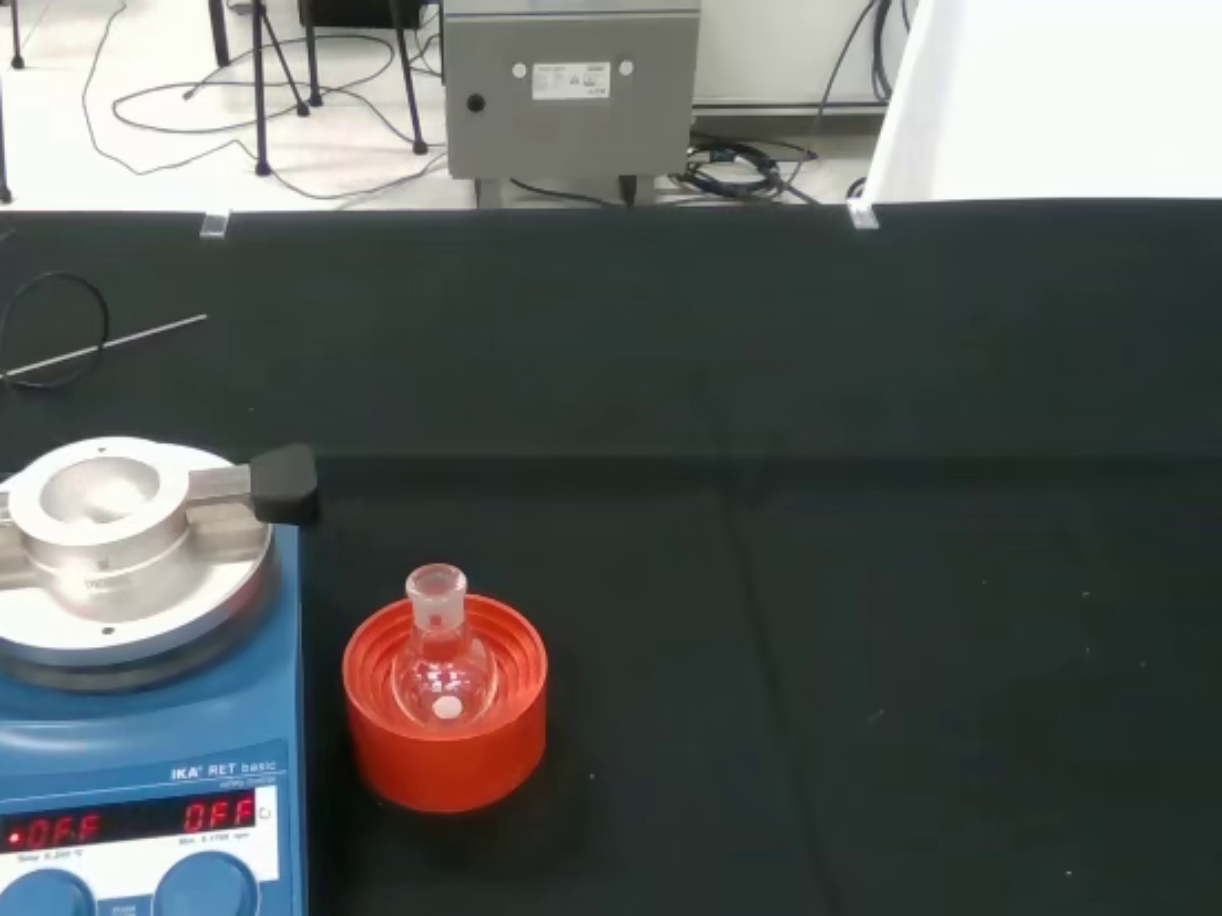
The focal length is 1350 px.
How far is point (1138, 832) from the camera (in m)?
0.613
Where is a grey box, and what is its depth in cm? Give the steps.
Position in the image: (568, 85)
Edge pixels: (446, 89), (693, 89)
Size in pixels = 693 − 446 = 247 px
Physical size ≈ 42.0 cm
Depth = focal length × physical size ÷ size in pixels = 1350 × 42.0 ÷ 247 = 229.6 cm
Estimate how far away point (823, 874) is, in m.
0.593
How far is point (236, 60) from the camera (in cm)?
303.4
